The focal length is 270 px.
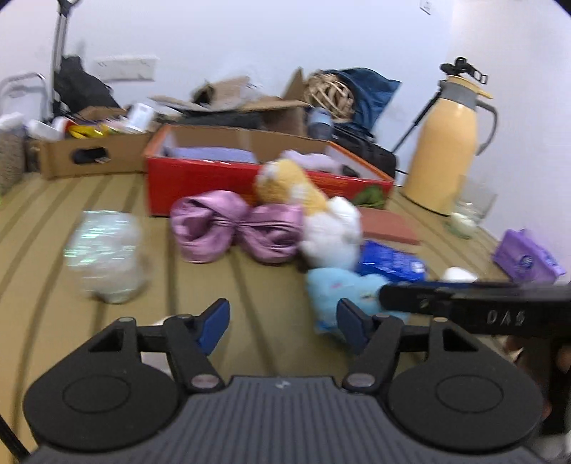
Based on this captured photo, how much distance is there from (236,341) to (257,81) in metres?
0.952

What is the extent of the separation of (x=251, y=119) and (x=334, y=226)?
1.182 feet

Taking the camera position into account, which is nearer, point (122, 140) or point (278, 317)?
point (278, 317)

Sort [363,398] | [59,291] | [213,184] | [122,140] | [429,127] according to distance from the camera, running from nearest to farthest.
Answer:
[363,398]
[59,291]
[213,184]
[122,140]
[429,127]

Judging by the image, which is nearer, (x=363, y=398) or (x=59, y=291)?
(x=363, y=398)

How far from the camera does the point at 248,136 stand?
0.474m

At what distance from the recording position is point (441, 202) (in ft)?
1.633

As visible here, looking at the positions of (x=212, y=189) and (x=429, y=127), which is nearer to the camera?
(x=212, y=189)

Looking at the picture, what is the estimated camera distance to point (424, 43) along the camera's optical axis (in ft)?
3.150

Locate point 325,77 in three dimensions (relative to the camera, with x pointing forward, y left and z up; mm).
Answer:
(849, -154, 595)

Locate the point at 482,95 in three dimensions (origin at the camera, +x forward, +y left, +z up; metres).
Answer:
(0.403, -0.441, 0.316)

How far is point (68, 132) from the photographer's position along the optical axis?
322mm

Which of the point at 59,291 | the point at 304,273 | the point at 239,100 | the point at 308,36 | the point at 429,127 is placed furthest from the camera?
the point at 308,36

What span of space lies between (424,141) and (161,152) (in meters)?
0.507

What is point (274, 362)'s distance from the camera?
0.163m

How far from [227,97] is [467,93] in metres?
0.566

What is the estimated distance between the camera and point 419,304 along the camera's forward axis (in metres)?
0.134

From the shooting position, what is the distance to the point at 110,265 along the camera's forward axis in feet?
0.499

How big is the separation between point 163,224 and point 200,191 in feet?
0.181

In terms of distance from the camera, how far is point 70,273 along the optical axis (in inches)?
7.04

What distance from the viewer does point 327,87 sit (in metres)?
0.848

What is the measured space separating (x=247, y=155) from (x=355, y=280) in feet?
1.038

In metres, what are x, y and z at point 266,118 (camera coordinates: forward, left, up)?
(0.631, 0.044, 0.304)
